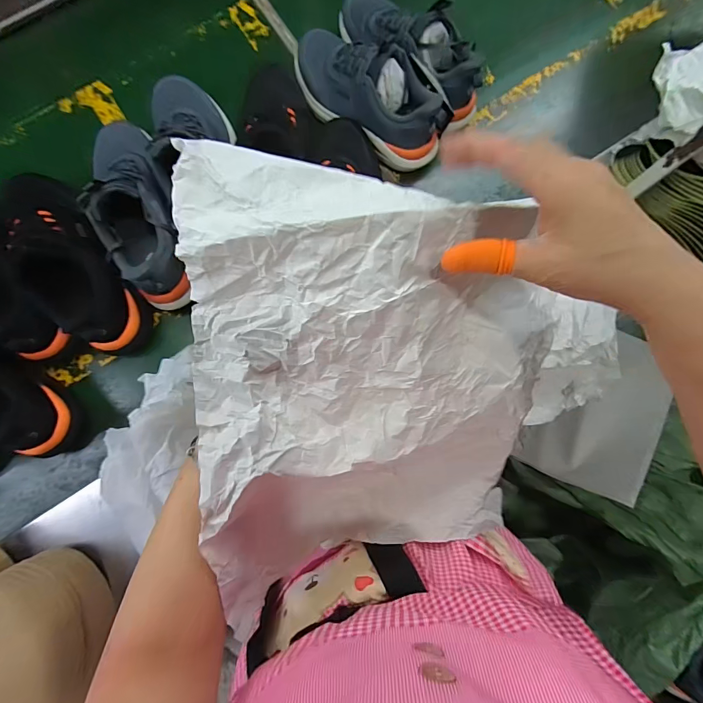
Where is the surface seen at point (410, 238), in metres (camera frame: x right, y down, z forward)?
(0.037, -0.071, 0.235)

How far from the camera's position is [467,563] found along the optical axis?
0.370 metres

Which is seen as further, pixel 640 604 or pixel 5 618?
pixel 640 604

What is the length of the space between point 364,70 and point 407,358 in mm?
498

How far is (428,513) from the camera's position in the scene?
40.5 cm

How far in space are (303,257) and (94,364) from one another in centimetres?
52.7

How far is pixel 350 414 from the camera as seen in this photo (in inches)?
11.46

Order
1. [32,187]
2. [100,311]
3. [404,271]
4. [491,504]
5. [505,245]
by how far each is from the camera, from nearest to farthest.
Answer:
[505,245] → [404,271] → [491,504] → [100,311] → [32,187]

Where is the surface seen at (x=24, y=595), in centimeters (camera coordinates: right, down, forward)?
(-38.7, 28.9, 44.6)

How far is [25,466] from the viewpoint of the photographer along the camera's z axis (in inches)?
22.51

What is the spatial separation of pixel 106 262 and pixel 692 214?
0.829m

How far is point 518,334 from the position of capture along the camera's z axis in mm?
321

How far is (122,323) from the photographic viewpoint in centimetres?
54.7

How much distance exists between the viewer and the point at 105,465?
465 mm

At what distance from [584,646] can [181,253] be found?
36.2 centimetres

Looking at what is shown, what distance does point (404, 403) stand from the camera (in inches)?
11.51

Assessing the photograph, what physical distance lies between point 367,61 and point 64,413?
0.671 m

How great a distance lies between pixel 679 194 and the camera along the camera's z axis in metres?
0.531

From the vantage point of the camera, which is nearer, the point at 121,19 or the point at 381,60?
the point at 381,60

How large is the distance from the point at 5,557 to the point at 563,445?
3.313 ft

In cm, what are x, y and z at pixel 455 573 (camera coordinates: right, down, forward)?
(9.9, 21.1, 35.7)

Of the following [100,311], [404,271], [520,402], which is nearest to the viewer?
[404,271]

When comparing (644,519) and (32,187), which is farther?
(644,519)
